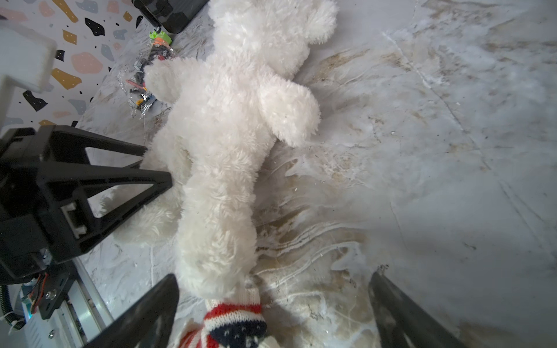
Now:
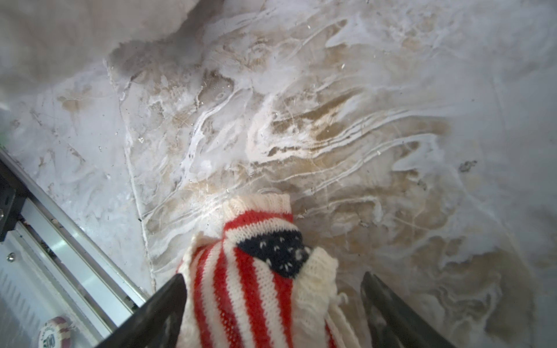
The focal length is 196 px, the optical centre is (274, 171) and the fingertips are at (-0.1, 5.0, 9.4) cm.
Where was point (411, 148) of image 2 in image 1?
[342, 252]
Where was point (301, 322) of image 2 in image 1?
out of view
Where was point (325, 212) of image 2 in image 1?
[285, 303]
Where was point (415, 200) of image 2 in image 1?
[349, 296]
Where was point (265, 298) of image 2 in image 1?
out of view
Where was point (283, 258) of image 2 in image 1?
[239, 345]
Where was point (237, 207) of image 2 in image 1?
[213, 301]
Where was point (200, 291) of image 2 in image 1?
out of view
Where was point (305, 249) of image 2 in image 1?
[254, 338]
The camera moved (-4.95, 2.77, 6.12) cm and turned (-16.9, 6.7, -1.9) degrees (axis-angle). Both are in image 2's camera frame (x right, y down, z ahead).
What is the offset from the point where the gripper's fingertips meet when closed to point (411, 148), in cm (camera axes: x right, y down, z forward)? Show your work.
Match in image 1: (342, 252)
Lens distortion: small
With the camera's turn undone = (342, 252) rotated by (16.9, -6.7, 1.9) degrees = (312, 190)
Parallax in x = 312 − 411 = -99 px
Pixels from centre = 312 − 274 = 38 px
Depth = (focal length × move right − pixels from centre × move ahead) / parallax = (196 × (-4.95) − 38 × 6.12) / (-99) = (-970.2 − 232.56) / (-99) = -1202.76 / (-99) = 12.1 cm
Right of the camera = (x − centre x) × depth / focal length = (411 − 274) × 12.1 / 196 = 8.5 cm
Down from the camera = (y − centre y) × depth / focal length = (148 − 171) × 12.1 / 196 = -1.4 cm
From the fingertips = (right, down, depth) − fingertips = (8.5, -1.4, 12.1) − (-0.1, 5.0, 9.4) = (8.6, -6.4, 2.7) cm
Would the fingertips close on that exact spot? no
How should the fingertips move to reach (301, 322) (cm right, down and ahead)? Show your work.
Match in image 1: out of view, so can't triangulate
Depth ≈ 9.1 cm
Right of the camera ≈ 1.2 cm
Down from the camera ≈ 6.5 cm
From the fingertips = (right, down, depth) − fingertips = (1.2, 6.5, 9.1) − (-0.1, 5.0, 9.4) = (1.3, 1.5, -0.3) cm
Would the fingertips close on that exact spot? maybe
